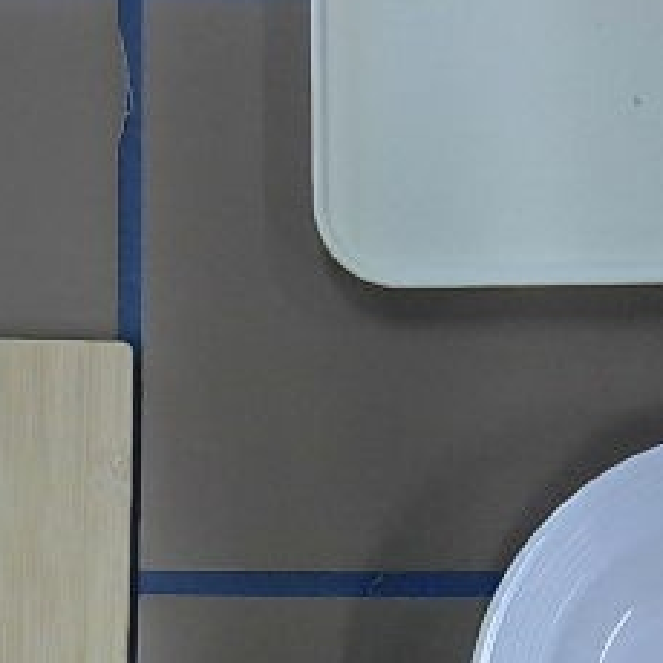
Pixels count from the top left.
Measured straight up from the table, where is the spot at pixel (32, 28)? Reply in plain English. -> Measured up from the table, the spot at pixel (32, 28) is at 0.0 cm.
